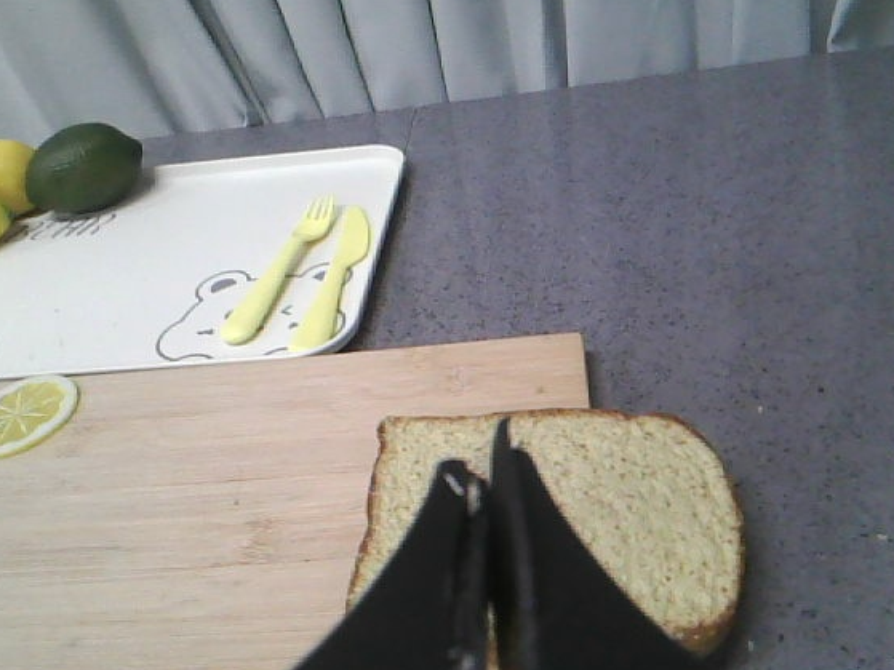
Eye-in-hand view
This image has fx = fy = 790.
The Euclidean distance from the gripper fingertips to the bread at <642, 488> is 7.9in.
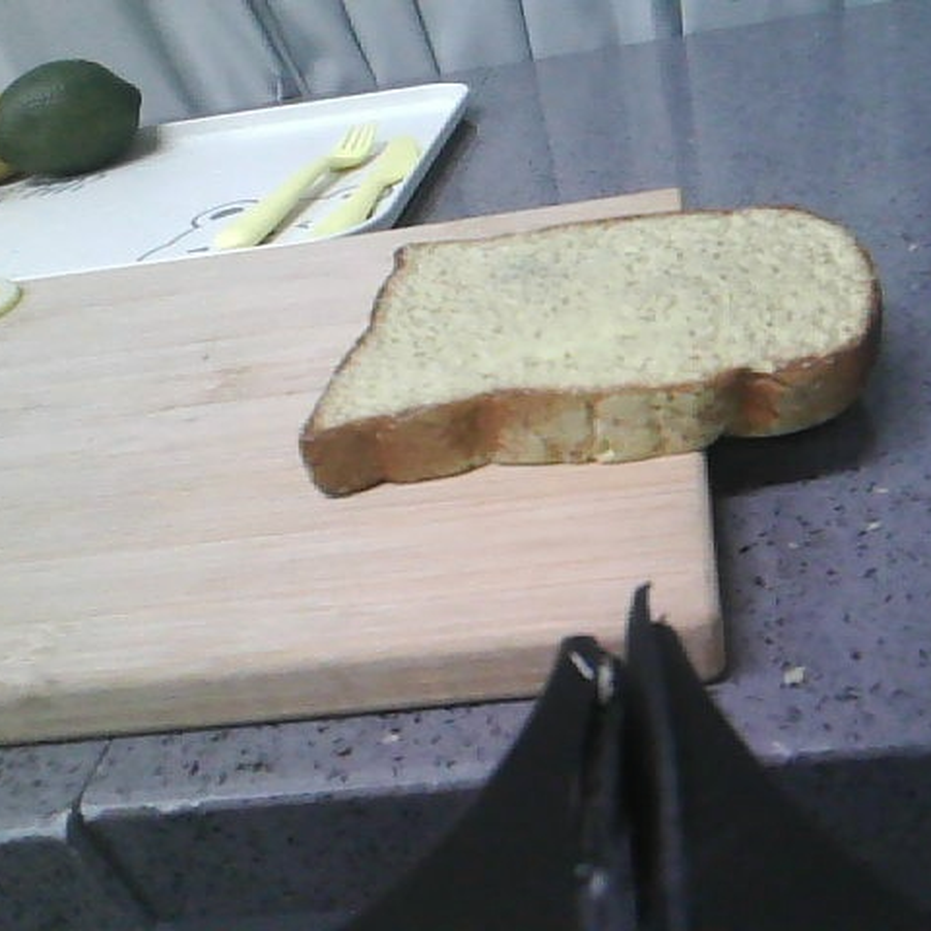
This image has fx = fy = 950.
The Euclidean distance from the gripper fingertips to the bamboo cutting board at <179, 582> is 5.4in.
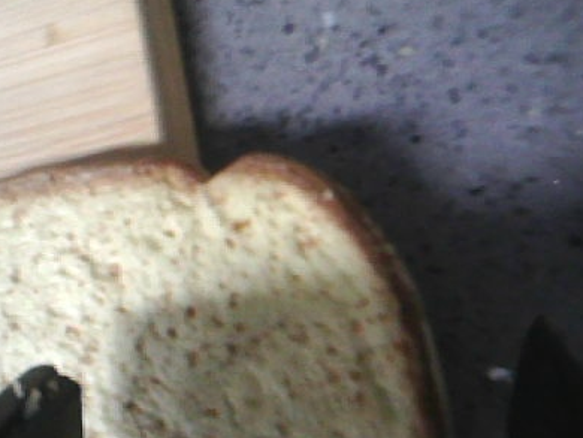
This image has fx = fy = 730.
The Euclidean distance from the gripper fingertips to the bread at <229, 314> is 0.9in.
